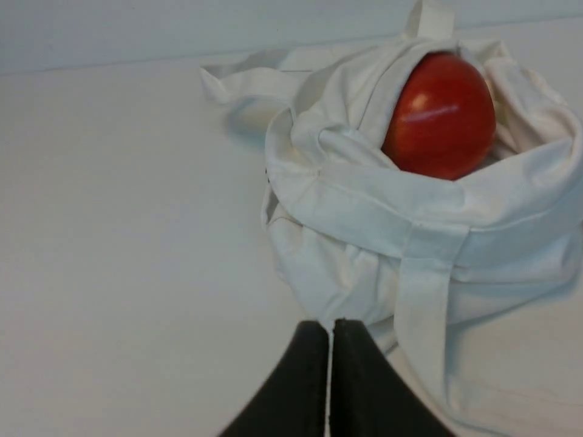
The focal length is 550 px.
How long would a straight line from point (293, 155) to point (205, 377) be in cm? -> 13 cm
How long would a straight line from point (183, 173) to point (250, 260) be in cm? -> 11 cm
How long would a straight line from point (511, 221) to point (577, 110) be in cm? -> 21 cm
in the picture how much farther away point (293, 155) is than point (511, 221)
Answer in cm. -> 6 cm
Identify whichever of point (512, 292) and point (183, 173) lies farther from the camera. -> Point (183, 173)
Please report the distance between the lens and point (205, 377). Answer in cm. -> 27 cm
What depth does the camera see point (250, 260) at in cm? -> 33 cm
